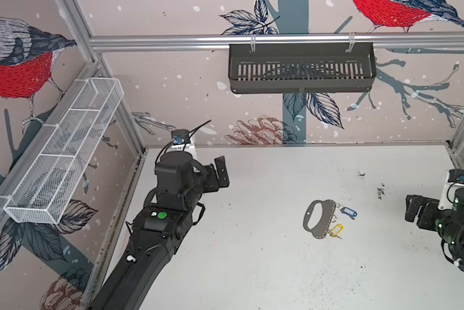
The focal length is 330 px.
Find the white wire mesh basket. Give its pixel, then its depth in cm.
(42, 195), 71.9 cm
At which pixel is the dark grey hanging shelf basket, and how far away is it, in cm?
(252, 69), 97.3 cm
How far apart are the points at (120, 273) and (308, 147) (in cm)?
91.0
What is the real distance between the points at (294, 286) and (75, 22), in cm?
93.3
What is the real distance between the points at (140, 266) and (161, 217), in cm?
9.5
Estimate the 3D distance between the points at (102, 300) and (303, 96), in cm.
88.6
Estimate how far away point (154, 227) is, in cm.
54.9
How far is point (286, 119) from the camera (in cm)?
122.8
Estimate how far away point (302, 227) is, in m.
1.020
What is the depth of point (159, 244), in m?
0.526
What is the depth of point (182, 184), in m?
0.603
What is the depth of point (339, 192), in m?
1.117
